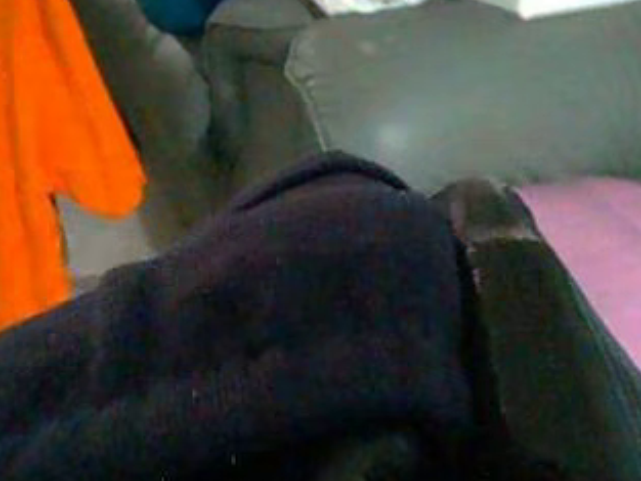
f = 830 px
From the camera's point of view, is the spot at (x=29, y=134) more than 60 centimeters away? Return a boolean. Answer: True
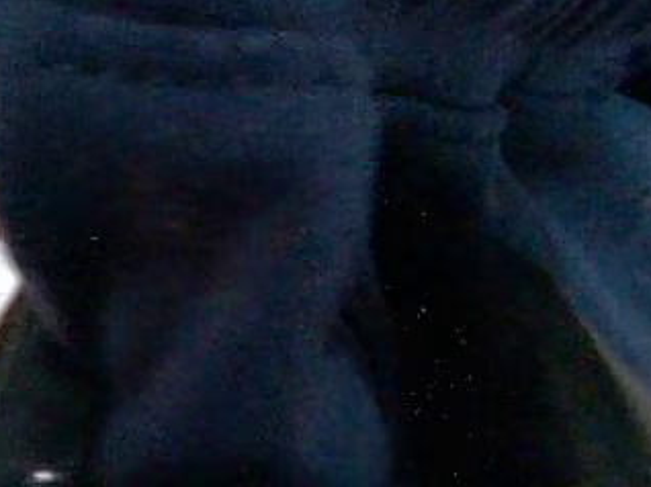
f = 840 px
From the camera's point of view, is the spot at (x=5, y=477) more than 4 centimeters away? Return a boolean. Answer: True
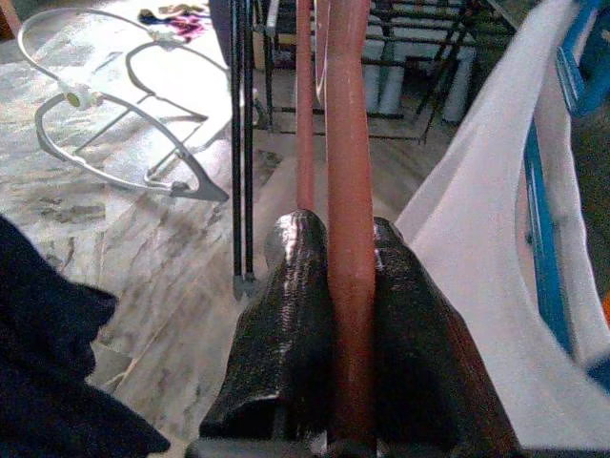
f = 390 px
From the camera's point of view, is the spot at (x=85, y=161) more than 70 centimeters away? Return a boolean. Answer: True
